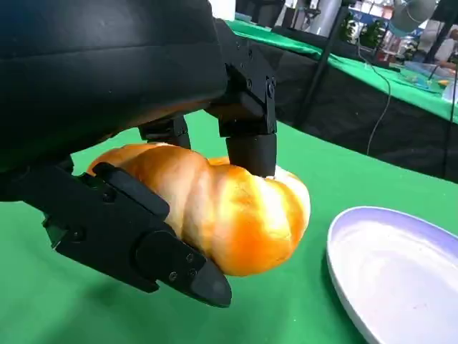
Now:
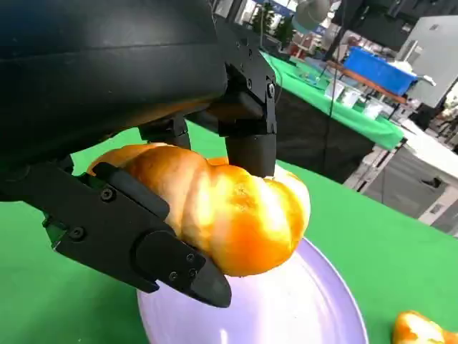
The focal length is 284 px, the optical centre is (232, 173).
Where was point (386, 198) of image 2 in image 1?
out of view
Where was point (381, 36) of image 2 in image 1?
out of view
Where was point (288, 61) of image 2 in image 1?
[389, 68]
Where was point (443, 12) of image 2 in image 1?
out of view
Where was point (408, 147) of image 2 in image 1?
out of view
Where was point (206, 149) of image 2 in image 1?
[336, 160]
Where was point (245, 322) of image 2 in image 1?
[436, 325]
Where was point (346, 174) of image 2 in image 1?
out of view
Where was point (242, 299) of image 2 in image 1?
[424, 302]
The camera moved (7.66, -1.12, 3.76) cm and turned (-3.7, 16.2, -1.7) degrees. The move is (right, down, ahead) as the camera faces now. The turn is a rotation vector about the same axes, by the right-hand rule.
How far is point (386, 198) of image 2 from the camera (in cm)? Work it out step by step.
Match in image 1: out of view, so can't triangulate
Depth: about 256.9 cm
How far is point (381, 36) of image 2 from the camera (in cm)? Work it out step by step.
Match in image 1: out of view, so can't triangulate
Depth: about 203.7 cm
